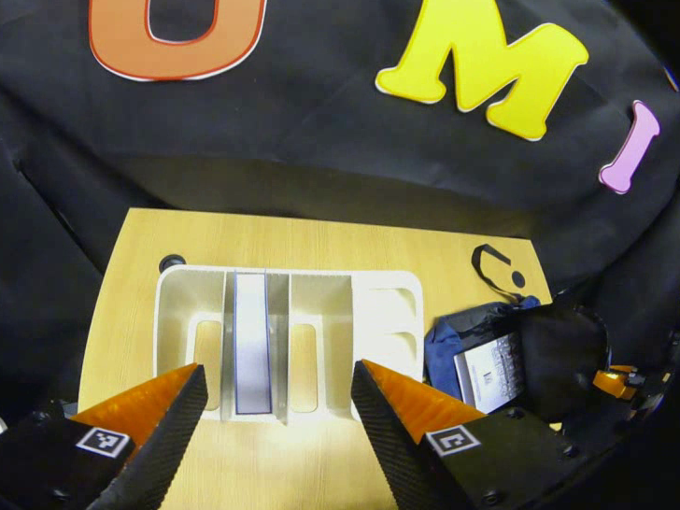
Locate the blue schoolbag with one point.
(441, 348)

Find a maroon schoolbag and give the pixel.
not in view

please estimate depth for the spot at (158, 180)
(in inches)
18.5

